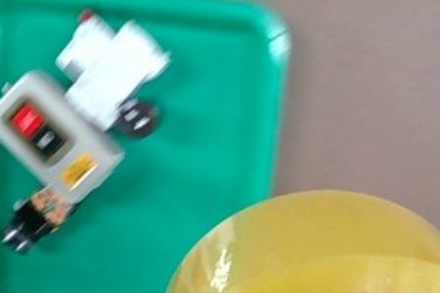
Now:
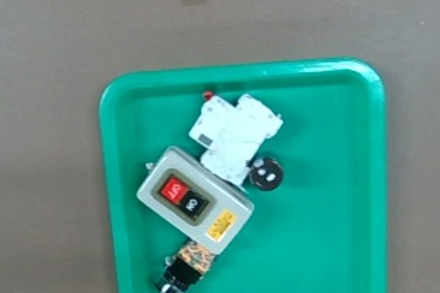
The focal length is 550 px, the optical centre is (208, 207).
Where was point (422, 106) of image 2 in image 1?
[329, 76]
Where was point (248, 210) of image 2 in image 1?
[113, 158]
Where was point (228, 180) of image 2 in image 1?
[94, 119]
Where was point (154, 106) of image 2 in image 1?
[27, 23]
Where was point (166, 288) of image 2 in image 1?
[10, 235]
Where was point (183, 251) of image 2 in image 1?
[36, 195]
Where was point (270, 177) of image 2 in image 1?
[141, 123]
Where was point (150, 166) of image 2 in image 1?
[5, 88]
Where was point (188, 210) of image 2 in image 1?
[41, 146]
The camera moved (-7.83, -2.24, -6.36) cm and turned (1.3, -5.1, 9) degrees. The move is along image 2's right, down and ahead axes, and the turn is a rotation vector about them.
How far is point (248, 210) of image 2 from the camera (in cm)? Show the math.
Same point in image 1: (113, 158)
Lens distortion: small
Corrected for the turn = (113, 158) rotated by (-1.3, 5.1, -9) degrees = (157, 182)
Shift in x = 157 - 248 = -91 px
Pixels from centre = 157 - 208 = -51 px
Depth = (focal length · move right - pixels from centre · move ahead) / shift = (550 · (-7.83) - (-51) · (-6.36)) / (-91) = (-4306.5 - 324.36) / (-91) = -4630.86 / (-91) = 50.9 cm
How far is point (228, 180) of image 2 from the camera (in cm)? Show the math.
Same point in image 1: (94, 119)
Lens distortion: small
Corrected for the turn = (94, 119) rotated by (-1.3, 5.1, -9) degrees = (133, 148)
Shift in x = 133 - 228 = -95 px
Pixels from centre = 133 - 208 = -75 px
Depth = (focal length · move right - pixels from centre · move ahead) / shift = (550 · (-7.83) - (-75) · (-6.36)) / (-95) = (-4306.5 - 477) / (-95) = -4783.5 / (-95) = 50.4 cm
